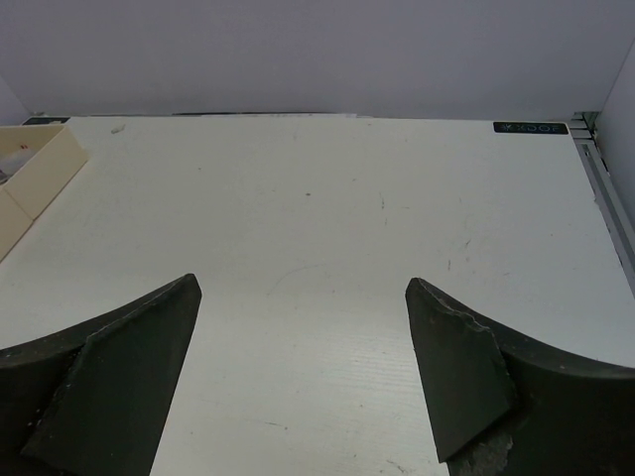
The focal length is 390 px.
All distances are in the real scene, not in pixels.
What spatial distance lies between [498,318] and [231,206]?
385 millimetres

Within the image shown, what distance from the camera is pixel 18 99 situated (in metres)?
0.888

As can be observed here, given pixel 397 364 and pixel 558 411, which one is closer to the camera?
pixel 558 411

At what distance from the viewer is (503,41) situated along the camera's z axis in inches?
23.36

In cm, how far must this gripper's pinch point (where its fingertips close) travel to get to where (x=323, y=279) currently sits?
31.9

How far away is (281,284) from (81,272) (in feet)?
0.926

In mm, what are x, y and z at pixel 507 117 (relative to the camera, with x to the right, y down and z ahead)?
(334, -223, 678)

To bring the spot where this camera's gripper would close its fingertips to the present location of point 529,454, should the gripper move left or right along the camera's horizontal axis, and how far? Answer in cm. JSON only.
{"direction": "right", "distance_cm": 4.4}

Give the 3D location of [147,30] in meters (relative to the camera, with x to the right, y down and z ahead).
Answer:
(-0.313, -0.393, 0.706)

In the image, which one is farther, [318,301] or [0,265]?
[0,265]

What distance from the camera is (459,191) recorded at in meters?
0.541

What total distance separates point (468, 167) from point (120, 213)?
53.4 centimetres

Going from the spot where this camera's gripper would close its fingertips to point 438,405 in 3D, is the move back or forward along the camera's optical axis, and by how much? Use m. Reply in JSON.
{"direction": "back", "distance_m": 0.036}

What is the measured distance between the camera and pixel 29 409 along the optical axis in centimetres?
6.3

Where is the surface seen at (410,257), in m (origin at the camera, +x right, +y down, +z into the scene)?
(0.113, 0.016, 0.474)

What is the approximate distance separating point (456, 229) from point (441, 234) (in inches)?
0.87

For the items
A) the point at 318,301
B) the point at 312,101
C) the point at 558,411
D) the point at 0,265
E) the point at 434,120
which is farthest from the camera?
the point at 312,101

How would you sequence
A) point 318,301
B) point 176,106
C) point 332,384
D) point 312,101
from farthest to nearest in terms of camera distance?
point 176,106
point 312,101
point 318,301
point 332,384

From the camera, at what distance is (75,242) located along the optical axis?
0.566 meters

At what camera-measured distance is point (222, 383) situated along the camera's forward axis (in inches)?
15.50

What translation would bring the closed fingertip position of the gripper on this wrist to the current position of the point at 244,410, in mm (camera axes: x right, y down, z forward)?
(-64, 143, 223)

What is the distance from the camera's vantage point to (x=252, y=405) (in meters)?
0.374

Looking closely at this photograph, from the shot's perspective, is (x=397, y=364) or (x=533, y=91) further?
(x=533, y=91)

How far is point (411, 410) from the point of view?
35.4 centimetres

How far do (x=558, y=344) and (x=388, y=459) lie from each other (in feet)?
0.662

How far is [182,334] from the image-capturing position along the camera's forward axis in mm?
134

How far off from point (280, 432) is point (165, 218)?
1.192 ft
